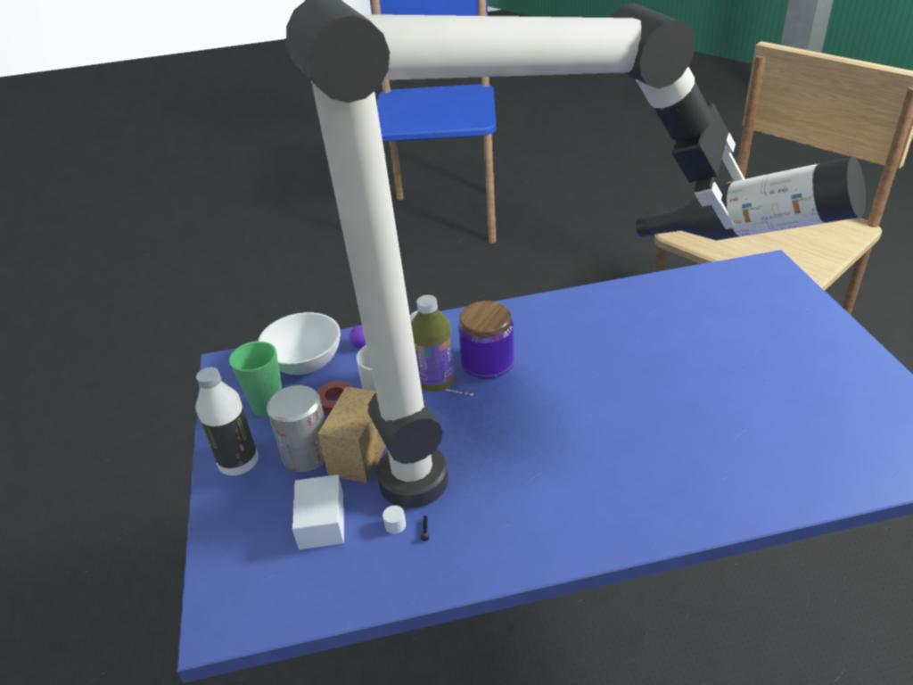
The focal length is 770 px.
- How far does the bowl near (303, 342) lie from the point of view of this shot? Reply in plain English.
- Maybe 53.0 in.
- How far does point (447, 300) lie from the point of view of this shot? Reply in plain English.
- Maybe 104.5 in.
- How far does point (514, 47) lie from the point of view of this shot? Reply in plain English.
- Maybe 30.5 in.
- How far does the bottle near (432, 346) lie from the point of view of this shot? Reply in plain English.
- Maybe 46.4 in.
- How far does the cap near (394, 519) lie from the point of view of this shot? Reply in plain English.
- Maybe 39.9 in.
- How far does point (755, 112) lie from the point of view of this shot? Reply in plain English.
- Maybe 81.8 in.
- how far away is the can near (298, 426) from the camera in this shot
Reply in plain English.
- It's 41.7 in away.
- Determine whether point (239, 156) or point (309, 422) is closer to the camera. Reply in plain English.
- Closer: point (309, 422)
